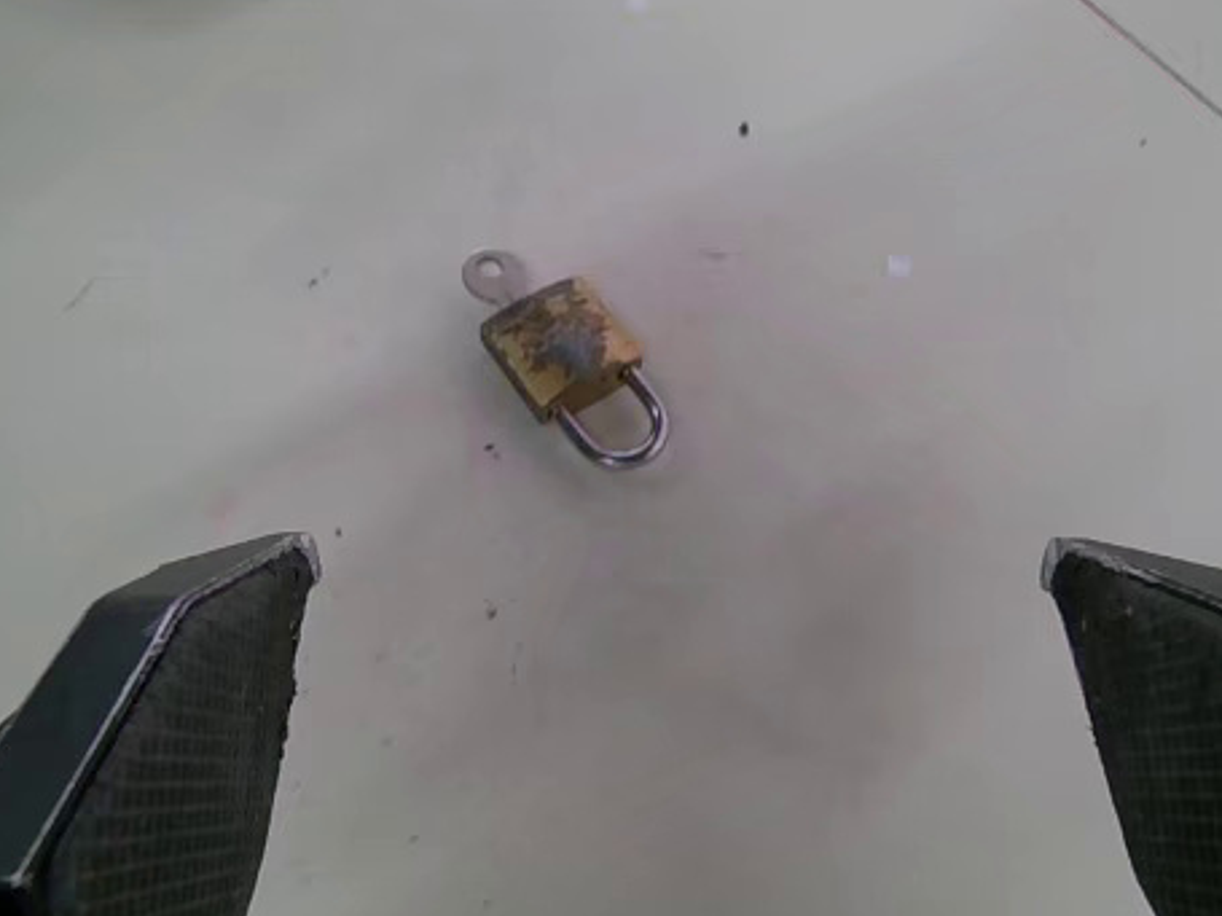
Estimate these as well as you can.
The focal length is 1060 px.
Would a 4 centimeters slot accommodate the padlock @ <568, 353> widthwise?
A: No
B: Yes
B: Yes
